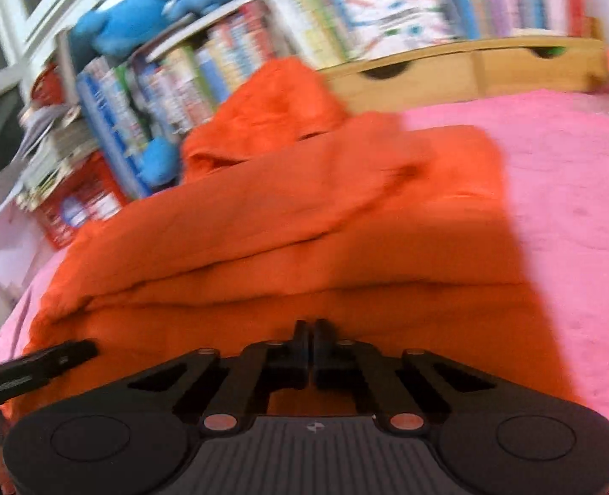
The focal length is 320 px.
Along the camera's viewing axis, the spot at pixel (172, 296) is 181 mm out.
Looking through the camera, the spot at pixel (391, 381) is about 72 mm away.
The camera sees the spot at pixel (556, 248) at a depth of 147 mm.
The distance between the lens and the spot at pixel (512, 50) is 287 mm.
